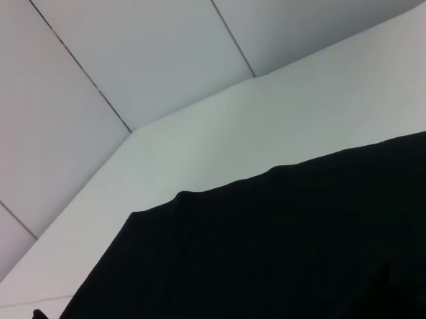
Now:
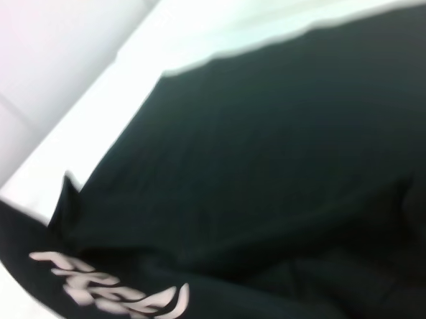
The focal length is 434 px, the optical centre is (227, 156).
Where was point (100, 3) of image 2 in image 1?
out of view
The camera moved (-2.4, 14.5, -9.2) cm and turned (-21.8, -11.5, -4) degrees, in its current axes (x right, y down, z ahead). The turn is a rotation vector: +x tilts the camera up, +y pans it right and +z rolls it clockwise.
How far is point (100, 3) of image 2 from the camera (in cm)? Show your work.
In image 1: out of view, so can't triangulate
Depth by eye ≈ 100.3 cm
